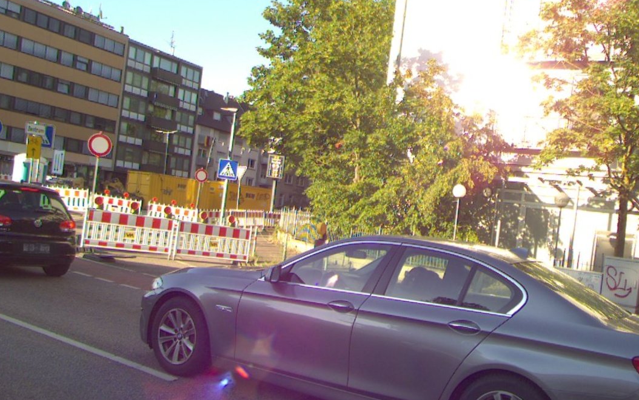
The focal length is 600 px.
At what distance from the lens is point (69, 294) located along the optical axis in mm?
9119

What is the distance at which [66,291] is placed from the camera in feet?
30.8

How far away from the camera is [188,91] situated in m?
79.6

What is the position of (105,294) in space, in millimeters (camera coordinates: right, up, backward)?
(-3295, -1416, -9632)

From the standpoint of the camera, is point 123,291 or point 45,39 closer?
point 123,291

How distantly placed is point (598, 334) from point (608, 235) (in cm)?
1368

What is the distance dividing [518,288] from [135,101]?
2897 inches

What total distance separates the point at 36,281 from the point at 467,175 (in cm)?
1064

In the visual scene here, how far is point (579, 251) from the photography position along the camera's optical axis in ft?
60.2

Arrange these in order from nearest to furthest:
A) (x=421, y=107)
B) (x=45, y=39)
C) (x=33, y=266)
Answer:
(x=33, y=266) < (x=421, y=107) < (x=45, y=39)

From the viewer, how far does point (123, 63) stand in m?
71.1

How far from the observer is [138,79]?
2891 inches

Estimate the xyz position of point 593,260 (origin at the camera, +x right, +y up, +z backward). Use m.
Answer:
(7.64, -1.61, -15.99)

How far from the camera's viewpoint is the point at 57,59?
64.9 metres

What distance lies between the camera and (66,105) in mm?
65966

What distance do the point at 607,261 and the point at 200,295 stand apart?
10.6 m

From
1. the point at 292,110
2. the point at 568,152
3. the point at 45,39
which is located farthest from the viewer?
the point at 45,39

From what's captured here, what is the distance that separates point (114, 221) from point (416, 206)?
8139 mm

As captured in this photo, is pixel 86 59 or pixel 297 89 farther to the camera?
pixel 86 59

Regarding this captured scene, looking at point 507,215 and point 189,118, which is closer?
point 507,215

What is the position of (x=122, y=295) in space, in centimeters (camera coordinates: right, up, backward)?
(-303, -143, -960)

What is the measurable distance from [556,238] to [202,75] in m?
69.0

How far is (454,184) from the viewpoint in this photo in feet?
52.7
